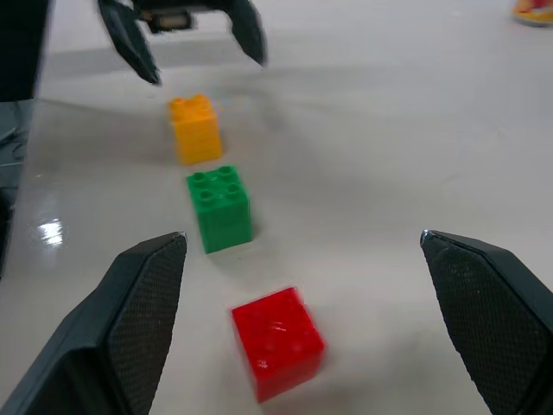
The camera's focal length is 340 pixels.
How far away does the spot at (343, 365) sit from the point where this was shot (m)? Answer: 0.146 m
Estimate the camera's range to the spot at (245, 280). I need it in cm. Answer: 18.5 cm
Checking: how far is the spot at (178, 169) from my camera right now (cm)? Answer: 24.8 cm
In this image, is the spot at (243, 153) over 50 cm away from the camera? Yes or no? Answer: No
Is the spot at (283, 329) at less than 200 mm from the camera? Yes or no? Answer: Yes
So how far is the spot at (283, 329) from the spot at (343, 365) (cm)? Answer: 3.6 cm
